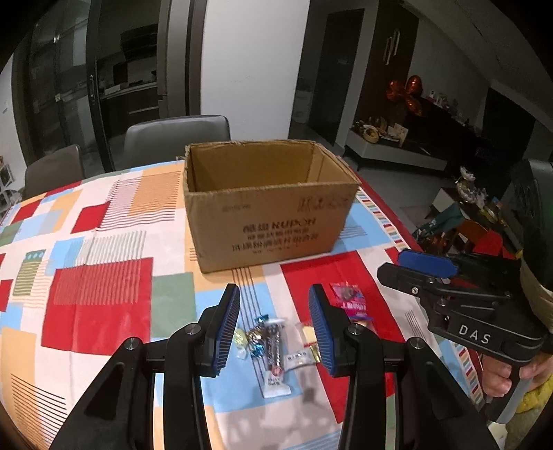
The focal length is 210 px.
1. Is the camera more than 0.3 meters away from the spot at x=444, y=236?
yes
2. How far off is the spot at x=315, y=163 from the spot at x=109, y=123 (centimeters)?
353.6 centimeters
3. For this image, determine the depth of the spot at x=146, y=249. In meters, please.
0.337 meters
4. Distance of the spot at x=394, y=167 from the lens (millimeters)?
2457 millimeters
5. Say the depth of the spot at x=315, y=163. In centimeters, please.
38.2 centimeters
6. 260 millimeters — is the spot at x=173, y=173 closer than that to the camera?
no
